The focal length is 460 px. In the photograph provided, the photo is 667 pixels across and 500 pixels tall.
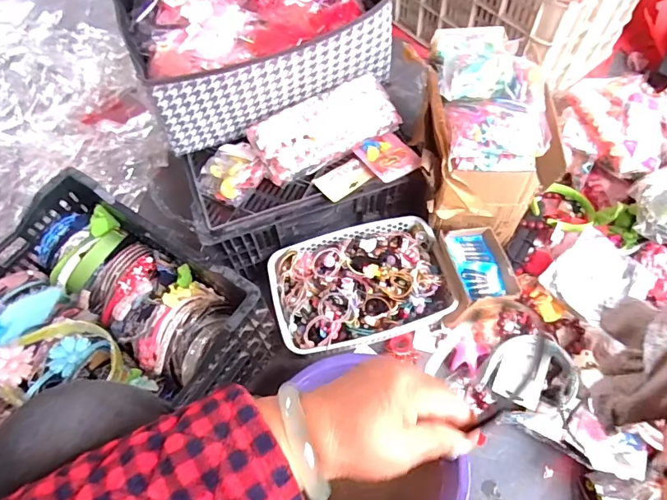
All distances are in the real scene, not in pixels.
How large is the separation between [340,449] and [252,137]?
0.540 m

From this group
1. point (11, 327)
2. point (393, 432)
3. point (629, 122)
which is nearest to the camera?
point (393, 432)

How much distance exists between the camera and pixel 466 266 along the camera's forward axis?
756 mm

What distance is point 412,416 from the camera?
28.0 centimetres

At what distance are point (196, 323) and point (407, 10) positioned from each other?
0.950 meters

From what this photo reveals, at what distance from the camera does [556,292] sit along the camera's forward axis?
2.604 ft

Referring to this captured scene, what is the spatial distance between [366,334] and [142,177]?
58.9 centimetres

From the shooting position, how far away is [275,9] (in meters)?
0.738

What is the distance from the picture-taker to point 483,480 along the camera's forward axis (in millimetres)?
707

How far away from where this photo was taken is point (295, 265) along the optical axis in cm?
79.1

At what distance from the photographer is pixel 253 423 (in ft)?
0.892

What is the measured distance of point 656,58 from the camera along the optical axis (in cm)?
113.3

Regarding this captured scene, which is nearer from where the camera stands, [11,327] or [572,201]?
[11,327]

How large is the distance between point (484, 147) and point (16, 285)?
75.1 centimetres

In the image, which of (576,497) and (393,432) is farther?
(576,497)

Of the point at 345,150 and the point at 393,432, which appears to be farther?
the point at 345,150

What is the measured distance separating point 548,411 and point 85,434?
662 millimetres

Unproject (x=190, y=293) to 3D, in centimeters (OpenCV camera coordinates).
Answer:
(-22.5, 6.9, 72.0)

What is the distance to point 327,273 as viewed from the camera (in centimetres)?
77.9

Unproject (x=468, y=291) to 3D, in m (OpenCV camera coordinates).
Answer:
(0.215, 0.066, 0.730)

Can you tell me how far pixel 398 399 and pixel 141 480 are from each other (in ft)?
0.499

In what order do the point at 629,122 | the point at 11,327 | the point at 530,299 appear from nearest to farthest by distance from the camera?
1. the point at 11,327
2. the point at 530,299
3. the point at 629,122

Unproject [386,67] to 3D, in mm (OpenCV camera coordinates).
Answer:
(94, -320, 804)
